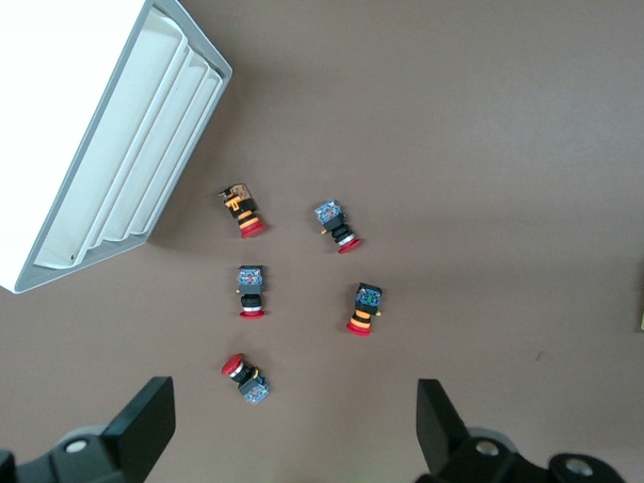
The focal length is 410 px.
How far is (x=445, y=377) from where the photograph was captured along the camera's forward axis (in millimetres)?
672

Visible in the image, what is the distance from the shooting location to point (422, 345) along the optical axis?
2.172 feet

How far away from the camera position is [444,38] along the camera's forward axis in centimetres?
59.0

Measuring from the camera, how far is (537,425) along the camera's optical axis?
68.9 cm

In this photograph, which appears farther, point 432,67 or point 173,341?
point 173,341

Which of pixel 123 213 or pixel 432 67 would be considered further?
pixel 432 67

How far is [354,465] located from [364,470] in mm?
20

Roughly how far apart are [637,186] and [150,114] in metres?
0.688

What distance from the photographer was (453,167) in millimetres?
619

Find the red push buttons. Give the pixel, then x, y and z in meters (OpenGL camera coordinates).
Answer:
(253, 293), at (-0.103, -0.078, -0.617)

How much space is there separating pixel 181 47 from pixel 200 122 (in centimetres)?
20.3

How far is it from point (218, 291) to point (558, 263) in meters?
0.534

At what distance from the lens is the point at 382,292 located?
64.7 centimetres

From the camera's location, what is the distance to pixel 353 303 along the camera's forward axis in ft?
2.128

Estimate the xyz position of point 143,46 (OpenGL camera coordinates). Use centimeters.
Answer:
(-14.9, 16.2, -34.3)

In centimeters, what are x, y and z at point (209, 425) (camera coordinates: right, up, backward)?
(-18.7, -30.6, -67.8)

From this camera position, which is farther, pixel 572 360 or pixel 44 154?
pixel 572 360

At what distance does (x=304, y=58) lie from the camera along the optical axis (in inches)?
23.24
